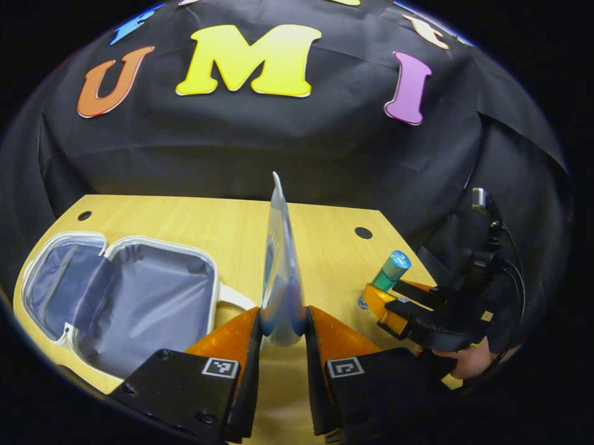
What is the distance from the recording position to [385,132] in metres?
0.491

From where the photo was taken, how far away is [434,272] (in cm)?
63.6

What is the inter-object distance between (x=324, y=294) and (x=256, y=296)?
0.123 m

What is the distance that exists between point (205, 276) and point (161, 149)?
0.427 metres

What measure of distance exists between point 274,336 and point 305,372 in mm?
188

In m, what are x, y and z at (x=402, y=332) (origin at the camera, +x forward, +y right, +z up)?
(0.165, 0.120, -0.138)

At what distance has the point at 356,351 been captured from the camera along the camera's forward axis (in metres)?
0.074

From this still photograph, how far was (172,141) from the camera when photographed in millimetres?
419

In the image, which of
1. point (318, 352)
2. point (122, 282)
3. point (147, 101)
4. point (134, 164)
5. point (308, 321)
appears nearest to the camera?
point (318, 352)

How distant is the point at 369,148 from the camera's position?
1.706 ft

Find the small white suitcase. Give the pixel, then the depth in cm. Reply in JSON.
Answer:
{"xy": [128, 297], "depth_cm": 21.6}

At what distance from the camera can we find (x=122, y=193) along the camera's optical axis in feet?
1.534

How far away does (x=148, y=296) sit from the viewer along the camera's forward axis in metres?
0.236

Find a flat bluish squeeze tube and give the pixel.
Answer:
(279,266)

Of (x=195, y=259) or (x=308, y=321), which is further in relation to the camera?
(x=195, y=259)

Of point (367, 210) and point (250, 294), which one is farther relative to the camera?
point (367, 210)

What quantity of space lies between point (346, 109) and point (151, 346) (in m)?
0.699

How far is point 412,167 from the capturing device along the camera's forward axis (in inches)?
22.79

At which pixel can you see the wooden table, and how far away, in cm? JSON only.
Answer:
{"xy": [239, 228], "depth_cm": 46.0}

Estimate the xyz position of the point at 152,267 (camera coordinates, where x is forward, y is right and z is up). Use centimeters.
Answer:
(28.4, -26.4, -9.3)
